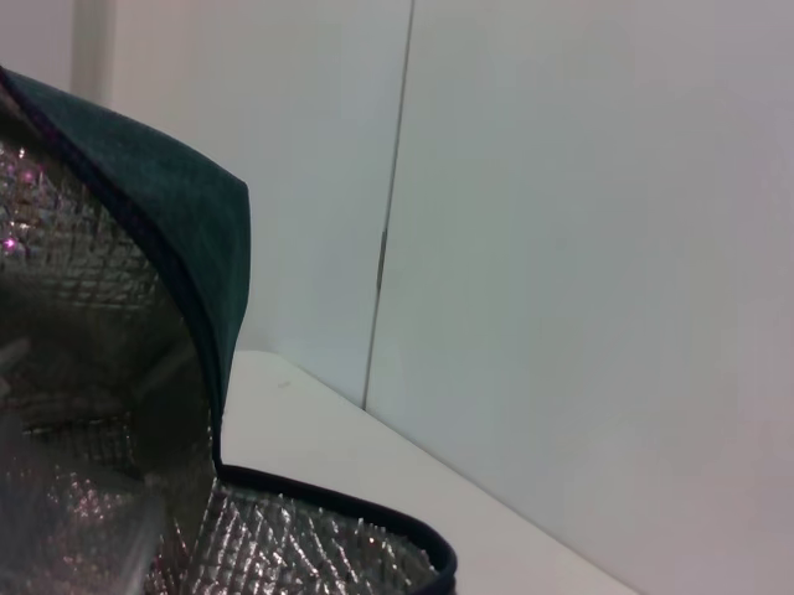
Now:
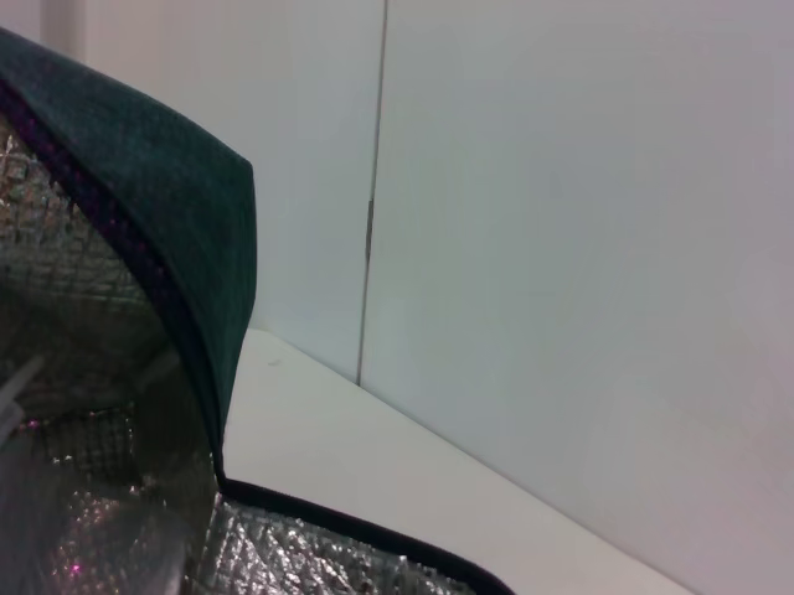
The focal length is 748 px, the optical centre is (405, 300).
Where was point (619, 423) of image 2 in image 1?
[612, 453]
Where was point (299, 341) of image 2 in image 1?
[308, 365]
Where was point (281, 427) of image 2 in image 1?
[286, 445]
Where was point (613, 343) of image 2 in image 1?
[608, 376]
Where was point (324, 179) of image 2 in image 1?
[339, 209]
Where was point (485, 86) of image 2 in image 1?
[495, 127]
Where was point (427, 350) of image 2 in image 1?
[431, 377]
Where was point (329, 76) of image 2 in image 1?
[349, 112]
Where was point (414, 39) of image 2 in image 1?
[431, 81]
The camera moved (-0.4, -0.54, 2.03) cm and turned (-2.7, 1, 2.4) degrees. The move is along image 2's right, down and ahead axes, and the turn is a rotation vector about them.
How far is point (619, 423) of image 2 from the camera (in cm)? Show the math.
Same point in image 1: (612, 453)
Lens distortion: small
Without the rotation = (612, 453) rotated by (2.7, -1, -2.4) degrees = (602, 408)
Parallax in x = 602 - 619 = -17 px
Pixels from centre = 602 - 405 = 197 px
Depth = (focal length * move right - pixels from centre * move ahead) / parallax = (748 * (-0.4) - 197 * 2.03) / (-17) = (-299.2 - 399.91) / (-17) = -699.11 / (-17) = 41.1 cm
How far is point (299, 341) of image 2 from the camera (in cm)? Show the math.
Same point in image 1: (308, 365)
Lens distortion: small
Without the rotation = (308, 365) rotated by (2.7, -1, -2.4) degrees = (297, 334)
Parallax in y = 334 - 341 = -7 px, too small to triangulate
Estimated depth ≈ 65.7 cm
